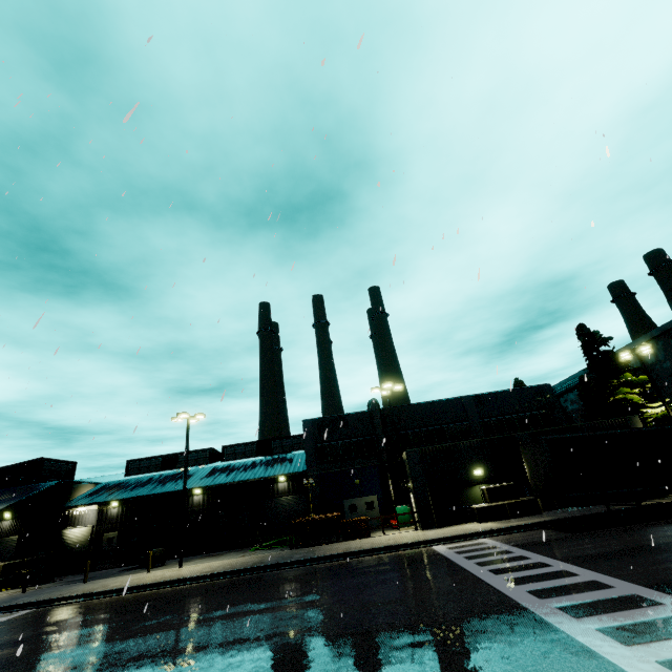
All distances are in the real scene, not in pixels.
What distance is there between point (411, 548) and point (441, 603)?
931 centimetres

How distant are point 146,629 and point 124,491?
94.3 ft

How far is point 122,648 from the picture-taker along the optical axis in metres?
9.21

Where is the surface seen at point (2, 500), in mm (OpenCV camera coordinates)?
(-28928, 14259, 29156)

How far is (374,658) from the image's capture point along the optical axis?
6457mm

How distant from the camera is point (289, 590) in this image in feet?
41.8

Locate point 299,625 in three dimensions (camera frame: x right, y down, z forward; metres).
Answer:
(-0.96, 7.65, 8.88)

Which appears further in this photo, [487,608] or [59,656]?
[59,656]

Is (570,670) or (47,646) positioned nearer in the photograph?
(570,670)

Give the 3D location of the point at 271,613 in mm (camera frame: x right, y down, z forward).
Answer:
(-1968, 8466, 10242)

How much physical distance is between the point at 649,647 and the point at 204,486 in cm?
3335

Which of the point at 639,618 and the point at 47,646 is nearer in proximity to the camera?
the point at 639,618

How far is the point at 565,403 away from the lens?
6091cm

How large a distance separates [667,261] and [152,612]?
65.9 meters

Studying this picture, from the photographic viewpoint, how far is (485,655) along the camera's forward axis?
595cm

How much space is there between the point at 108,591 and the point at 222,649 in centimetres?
1421

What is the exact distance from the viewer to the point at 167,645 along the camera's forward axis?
8914mm

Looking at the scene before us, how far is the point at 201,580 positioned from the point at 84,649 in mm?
8673

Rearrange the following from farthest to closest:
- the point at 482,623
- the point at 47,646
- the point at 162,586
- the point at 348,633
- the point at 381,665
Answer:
1. the point at 162,586
2. the point at 47,646
3. the point at 348,633
4. the point at 482,623
5. the point at 381,665

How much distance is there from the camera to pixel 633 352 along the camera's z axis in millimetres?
26453

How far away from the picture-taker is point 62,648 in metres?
10.0

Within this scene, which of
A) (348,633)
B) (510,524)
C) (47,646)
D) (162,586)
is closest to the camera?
(348,633)

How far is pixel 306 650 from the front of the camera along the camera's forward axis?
23.9 ft
